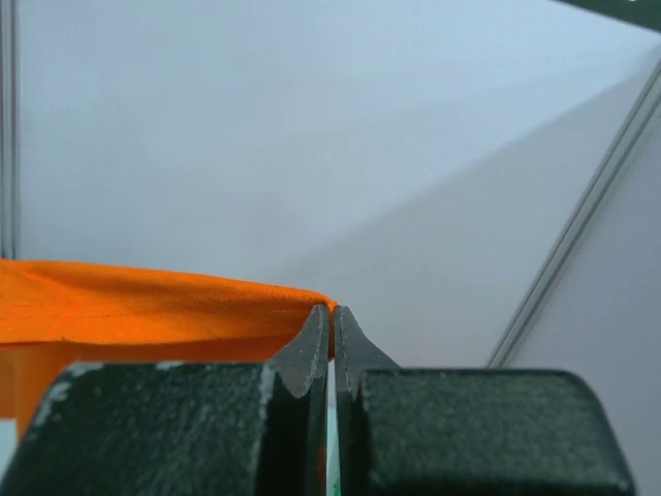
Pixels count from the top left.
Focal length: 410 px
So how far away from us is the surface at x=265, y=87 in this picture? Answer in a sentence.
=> It's roughly 31.2 in from the lens.
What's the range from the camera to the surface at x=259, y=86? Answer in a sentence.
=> It's 31.2 in away.
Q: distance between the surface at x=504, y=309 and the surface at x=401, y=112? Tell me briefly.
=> 19.1 in
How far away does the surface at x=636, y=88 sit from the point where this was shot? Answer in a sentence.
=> The depth is 27.4 in.
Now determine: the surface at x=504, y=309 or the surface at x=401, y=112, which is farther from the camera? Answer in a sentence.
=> The more distant is the surface at x=504, y=309.
